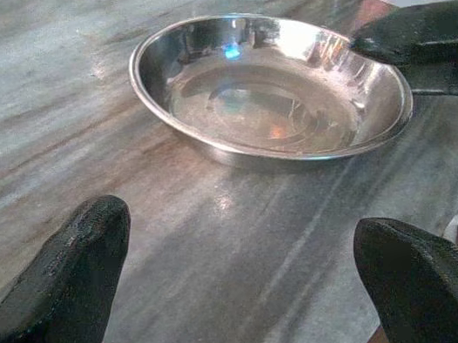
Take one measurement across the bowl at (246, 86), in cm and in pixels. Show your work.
True size ≈ 15.4 cm
Opposite edges: (131, 85), (410, 89)
Apparent size = sqrt((410 - 131)^2 + (89 - 85)^2) = 279 px
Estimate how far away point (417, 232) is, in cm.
8.2
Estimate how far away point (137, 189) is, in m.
0.159
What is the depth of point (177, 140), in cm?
18.3
